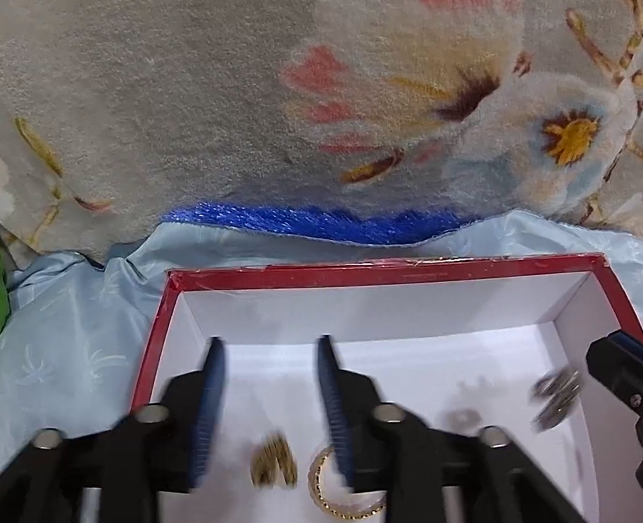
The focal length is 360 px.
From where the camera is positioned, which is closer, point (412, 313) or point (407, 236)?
point (412, 313)

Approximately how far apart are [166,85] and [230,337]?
0.194 meters

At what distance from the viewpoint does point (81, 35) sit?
166 millimetres

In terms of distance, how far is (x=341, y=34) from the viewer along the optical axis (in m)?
0.197

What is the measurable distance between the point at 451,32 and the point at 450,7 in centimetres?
1.8

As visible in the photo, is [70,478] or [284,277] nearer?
[70,478]

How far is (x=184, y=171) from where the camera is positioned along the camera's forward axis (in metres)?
0.283

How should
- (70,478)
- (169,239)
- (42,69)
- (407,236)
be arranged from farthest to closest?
1. (407,236)
2. (169,239)
3. (42,69)
4. (70,478)

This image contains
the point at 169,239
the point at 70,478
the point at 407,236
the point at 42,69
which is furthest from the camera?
the point at 407,236

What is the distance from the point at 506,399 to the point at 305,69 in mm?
284

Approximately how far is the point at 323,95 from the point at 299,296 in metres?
0.140

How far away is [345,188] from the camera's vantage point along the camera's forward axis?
311 millimetres

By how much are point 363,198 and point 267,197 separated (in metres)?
0.087

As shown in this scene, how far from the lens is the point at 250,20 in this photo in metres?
0.184

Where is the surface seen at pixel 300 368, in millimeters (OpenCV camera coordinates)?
(-14, 81, 262)

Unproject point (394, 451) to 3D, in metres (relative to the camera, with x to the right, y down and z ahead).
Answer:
(0.018, 0.042, 0.072)

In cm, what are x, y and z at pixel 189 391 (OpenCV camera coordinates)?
(-3.5, 3.6, 8.8)

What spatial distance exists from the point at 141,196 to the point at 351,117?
196mm

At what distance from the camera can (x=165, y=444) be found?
2.71 inches

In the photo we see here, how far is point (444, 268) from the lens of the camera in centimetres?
21.9

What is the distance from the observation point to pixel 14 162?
0.229 metres

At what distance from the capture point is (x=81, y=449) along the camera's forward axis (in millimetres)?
62

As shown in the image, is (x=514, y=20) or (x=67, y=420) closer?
(x=514, y=20)
